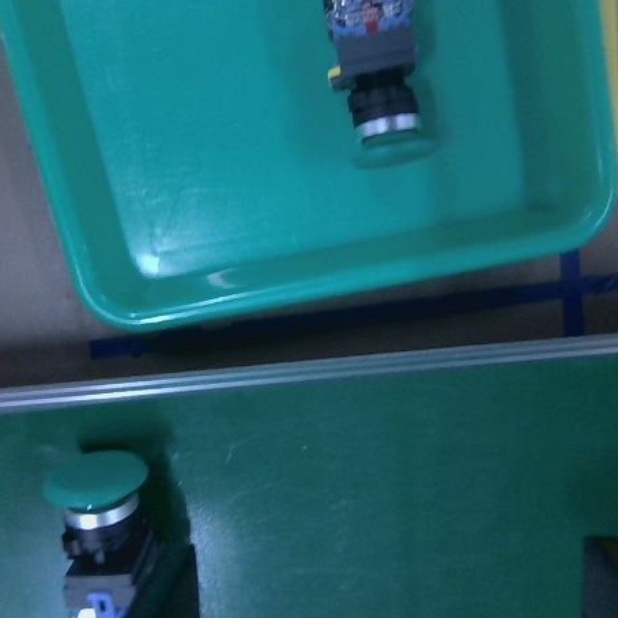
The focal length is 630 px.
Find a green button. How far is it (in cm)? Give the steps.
Location: (93, 482)
Opposite edges: (43, 491), (147, 470)
Size in pixels = √((147 - 43)² + (491 - 470)²) = 106 px
Physical size ≈ 4.1 cm
Distance = focal length × physical size / size in pixels = 630 × 4.1 / 106 = 24.4 cm
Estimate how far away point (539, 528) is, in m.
0.27
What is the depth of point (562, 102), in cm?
28.3
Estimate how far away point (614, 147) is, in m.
0.27
